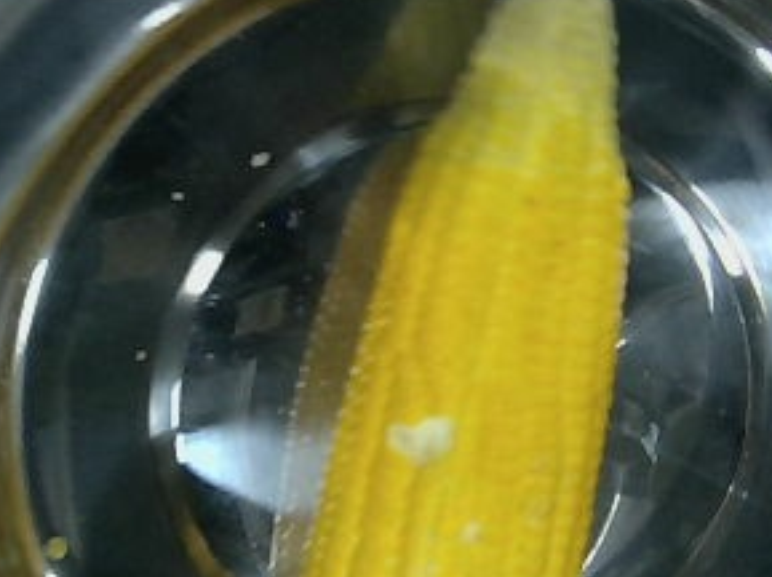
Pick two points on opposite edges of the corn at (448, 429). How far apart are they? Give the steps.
True span ≈ 4.9 cm
Edges: (343, 405), (597, 465)
Span in the image = √((597 − 343)² + (465 − 405)²) = 261 px
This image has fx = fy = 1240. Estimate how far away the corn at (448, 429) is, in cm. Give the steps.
Distance = focal length × true span ÷ span in the image = 1240 × 4.9 ÷ 261 = 23.3 cm
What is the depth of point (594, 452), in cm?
23.3
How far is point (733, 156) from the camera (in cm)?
28.7
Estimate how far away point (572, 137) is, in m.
0.224
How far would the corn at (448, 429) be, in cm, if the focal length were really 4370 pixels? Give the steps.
Distance = focal length × true span ÷ span in the image = 4370 × 4.9 ÷ 261 = 82.0 cm
